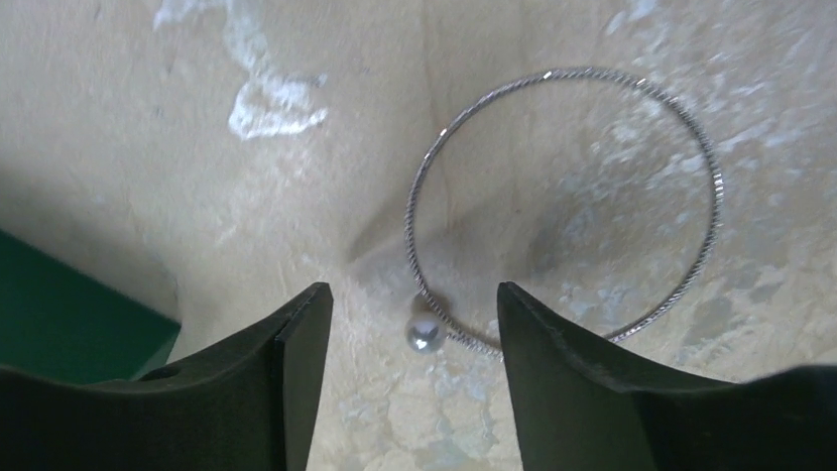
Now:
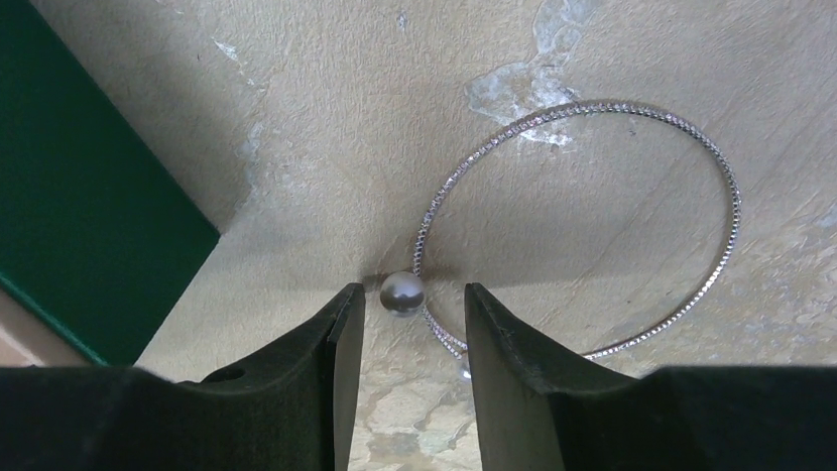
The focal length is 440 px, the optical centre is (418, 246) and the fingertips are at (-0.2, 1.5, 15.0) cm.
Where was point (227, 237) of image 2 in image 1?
[185, 324]
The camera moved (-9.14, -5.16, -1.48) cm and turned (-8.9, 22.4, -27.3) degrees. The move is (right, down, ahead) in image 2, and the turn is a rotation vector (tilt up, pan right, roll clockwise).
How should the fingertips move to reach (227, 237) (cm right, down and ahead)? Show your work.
Match in image 1: (185, 324)
Lens distortion: small
Without the rotation = (185, 324) rotated by (8.9, -22.4, 27.3) degrees = (-105, 61)
Parallax in x = -105 − 227 = -332 px
Pixels from centre = -105 − 418 = -523 px
Depth = (focal length × move right − pixels from centre × move ahead) ÷ parallax = (440 × (-9.14) − (-523) × (-1.48)) ÷ (-332) = (-4021.6 − 774.04) ÷ (-332) = -4795.64 ÷ (-332) = 14.4 cm
Right of the camera = (x − centre x) × depth ÷ focal length = (227 − 418) × 14.4 ÷ 440 = -6.3 cm
Down from the camera = (y − centre y) × depth ÷ focal length = (237 − 246) × 14.4 ÷ 440 = -0.3 cm
From the fingertips = (right, down, depth) − fingertips = (-6.3, -0.3, 14.4) − (-0.2, 1.5, 15.0) = (-6.1, -1.8, -0.6) cm
If I closed now, would that point be between the fingertips? no
